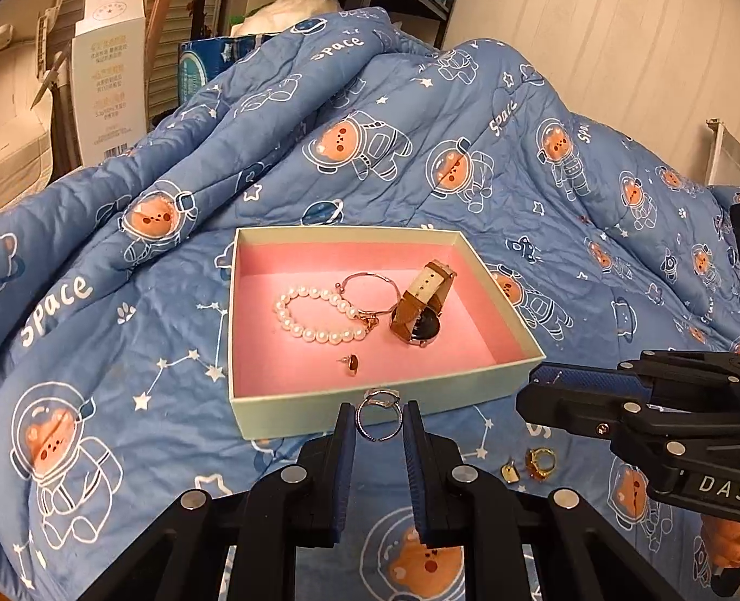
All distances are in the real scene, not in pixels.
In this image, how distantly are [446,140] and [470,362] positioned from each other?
0.863 ft

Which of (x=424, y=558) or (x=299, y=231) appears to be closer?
(x=424, y=558)

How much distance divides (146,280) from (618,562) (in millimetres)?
319

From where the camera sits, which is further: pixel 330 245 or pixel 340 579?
pixel 330 245

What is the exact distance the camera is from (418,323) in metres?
0.26

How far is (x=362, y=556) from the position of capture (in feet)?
0.45

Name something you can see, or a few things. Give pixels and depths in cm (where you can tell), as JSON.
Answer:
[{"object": "watch", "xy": [422, 304], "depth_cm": 22.4}, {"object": "pearl bracelet", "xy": [316, 316]}, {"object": "thin silver ring", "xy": [378, 414]}, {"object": "gold ring", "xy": [539, 461]}, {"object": "blue quilt", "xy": [111, 297], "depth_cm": 20.4}, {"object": "small earring", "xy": [352, 365], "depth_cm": 22.4}]

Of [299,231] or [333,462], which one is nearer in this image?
[333,462]

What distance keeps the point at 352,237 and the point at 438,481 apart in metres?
0.23

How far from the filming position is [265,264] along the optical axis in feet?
0.89

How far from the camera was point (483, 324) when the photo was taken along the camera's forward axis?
0.27 meters

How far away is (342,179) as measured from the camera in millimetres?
337

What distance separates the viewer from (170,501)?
0.426 ft

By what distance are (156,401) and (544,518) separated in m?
0.21

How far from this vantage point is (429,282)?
22.6 cm

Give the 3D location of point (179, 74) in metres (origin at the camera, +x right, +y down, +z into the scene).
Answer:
(-0.338, -0.409, 0.419)

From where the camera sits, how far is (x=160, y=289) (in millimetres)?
232

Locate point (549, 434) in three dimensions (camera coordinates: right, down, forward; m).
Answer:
(0.137, 0.100, 0.212)
